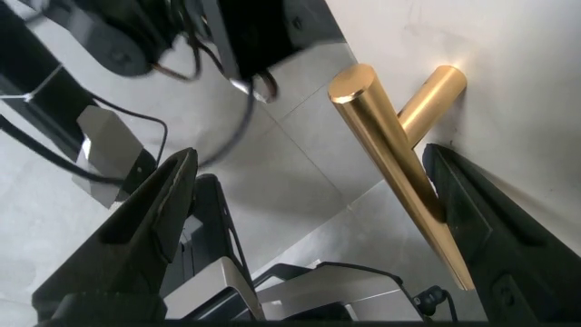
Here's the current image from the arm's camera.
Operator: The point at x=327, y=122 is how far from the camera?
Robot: 68.6 centimeters
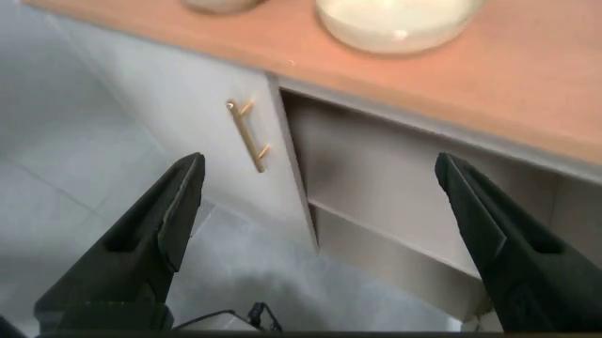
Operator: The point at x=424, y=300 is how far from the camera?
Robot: 69.2 centimeters
